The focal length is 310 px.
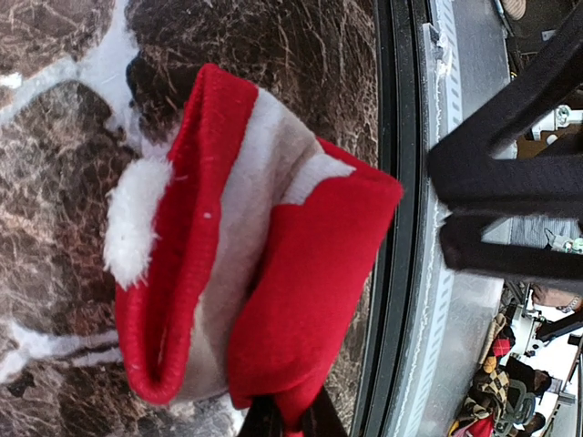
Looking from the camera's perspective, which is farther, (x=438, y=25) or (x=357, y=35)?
(x=438, y=25)

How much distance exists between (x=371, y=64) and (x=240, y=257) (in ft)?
0.366

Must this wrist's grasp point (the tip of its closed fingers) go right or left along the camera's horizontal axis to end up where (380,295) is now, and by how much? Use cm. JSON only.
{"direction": "right", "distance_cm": 4.7}

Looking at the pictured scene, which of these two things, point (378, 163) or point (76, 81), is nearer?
point (76, 81)

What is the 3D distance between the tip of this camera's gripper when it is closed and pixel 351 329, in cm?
5.3

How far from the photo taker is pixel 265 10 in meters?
0.085

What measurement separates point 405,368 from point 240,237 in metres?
0.190

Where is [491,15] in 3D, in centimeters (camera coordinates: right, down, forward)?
(33.9, -33.2, 35.4)

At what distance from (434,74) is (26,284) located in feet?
0.727

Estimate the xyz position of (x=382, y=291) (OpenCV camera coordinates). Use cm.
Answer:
(5.1, 3.7, 15.2)

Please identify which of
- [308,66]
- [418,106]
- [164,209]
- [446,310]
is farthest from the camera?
[446,310]

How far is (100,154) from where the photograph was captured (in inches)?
2.41

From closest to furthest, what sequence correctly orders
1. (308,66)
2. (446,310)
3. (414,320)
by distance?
1. (308,66)
2. (414,320)
3. (446,310)

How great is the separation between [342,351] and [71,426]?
0.377 feet

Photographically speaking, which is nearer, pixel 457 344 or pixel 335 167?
pixel 335 167

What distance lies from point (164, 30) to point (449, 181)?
0.077 meters

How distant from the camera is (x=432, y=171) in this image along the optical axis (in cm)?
6.1

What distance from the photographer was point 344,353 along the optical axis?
13.6 cm

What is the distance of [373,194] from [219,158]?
3.1 centimetres

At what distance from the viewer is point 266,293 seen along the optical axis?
0.202ft

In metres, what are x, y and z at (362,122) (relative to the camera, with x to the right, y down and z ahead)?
(0.033, -0.041, 0.125)

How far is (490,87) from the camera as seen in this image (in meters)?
0.304

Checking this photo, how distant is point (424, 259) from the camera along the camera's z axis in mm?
182

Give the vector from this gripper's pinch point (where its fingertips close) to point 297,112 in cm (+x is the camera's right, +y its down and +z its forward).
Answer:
(0.2, -8.9, 0.7)

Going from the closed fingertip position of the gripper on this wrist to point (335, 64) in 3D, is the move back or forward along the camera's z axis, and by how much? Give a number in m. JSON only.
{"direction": "forward", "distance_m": 0.018}

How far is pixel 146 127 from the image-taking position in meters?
0.068

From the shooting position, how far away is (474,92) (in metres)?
0.243
